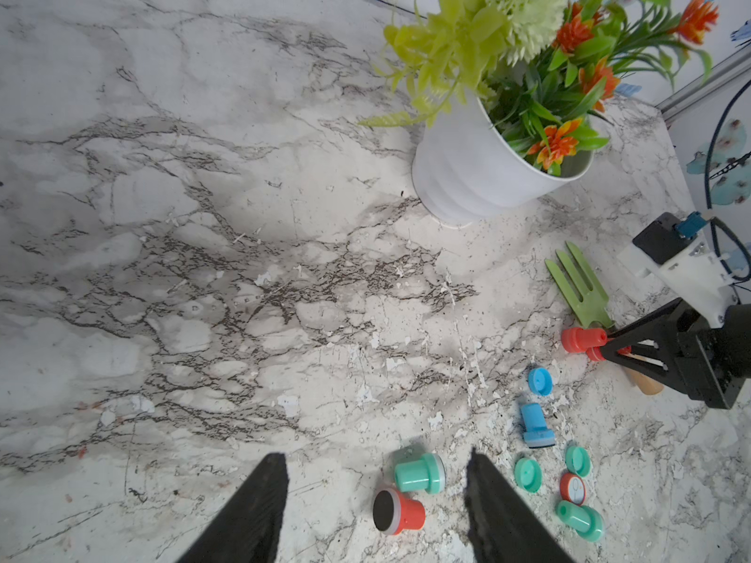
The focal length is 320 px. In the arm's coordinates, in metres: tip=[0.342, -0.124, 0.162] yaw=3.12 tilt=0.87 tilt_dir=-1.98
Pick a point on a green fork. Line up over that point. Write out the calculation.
Green fork: pixel (586, 298)
Going straight down, the gripper lands at: (287, 427)
Offset right in the image ≈ 0.343 m
Offset up in the image ≈ 0.124 m
Image right, in the arm's axes = (cos(yaw), sin(yaw)) = (cos(3.12), sin(3.12)) = (-1.000, 0.022)
Image up, in the arm's axes = (-sin(yaw), cos(yaw)) = (-0.022, -1.000)
Move = offset right × image right + offset up × image up = 0.343 × (-1.000, 0.022) + 0.124 × (-0.022, -1.000) = (-0.346, -0.116) m
New position = tip + move = (0.342, -0.124) + (-0.346, -0.116) = (-0.004, -0.240) m
Length of the move = √((-0.346)² + (-0.116)²) = 0.365 m
Lined up already (within 0.02 m)? 0.365 ≥ 0.02, so no
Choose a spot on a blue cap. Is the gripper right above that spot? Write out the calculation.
Blue cap: pixel (539, 378)
Going straight down, the gripper lands at: (287, 427)
Offset right in the image ≈ 0.250 m
Offset up in the image ≈ 0.035 m
Image right, in the arm's axes = (cos(yaw), sin(yaw)) = (cos(3.12), sin(3.12)) = (-1.000, 0.022)
Image up, in the arm's axes = (-sin(yaw), cos(yaw)) = (-0.022, -1.000)
Move = offset right × image right + offset up × image up = 0.250 × (-1.000, 0.022) + 0.035 × (-0.022, -1.000) = (-0.251, -0.030) m
New position = tip + move = (0.342, -0.124) + (-0.251, -0.030) = (0.091, -0.154) m
Length of the move = √((-0.251)² + (-0.030)²) = 0.253 m
Lined up (within 0.02 m)? 0.253 ≥ 0.02, so no
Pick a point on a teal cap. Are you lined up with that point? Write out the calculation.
Teal cap: pixel (529, 475)
Going straight down, the gripper lands at: (287, 427)
Offset right in the image ≈ 0.225 m
Offset up in the image ≈ -0.048 m
Image right, in the arm's axes = (cos(yaw), sin(yaw)) = (cos(3.12), sin(3.12)) = (-1.000, 0.022)
Image up, in the arm's axes = (-sin(yaw), cos(yaw)) = (-0.022, -1.000)
Move = offset right × image right + offset up × image up = 0.225 × (-1.000, 0.022) + (-0.048) × (-0.022, -1.000) = (-0.224, 0.053) m
New position = tip + move = (0.342, -0.124) + (-0.224, 0.053) = (0.118, -0.071) m
Length of the move = √((-0.224)² + 0.053²) = 0.230 m
Lined up (within 0.02 m)? 0.230 ≥ 0.02, so no
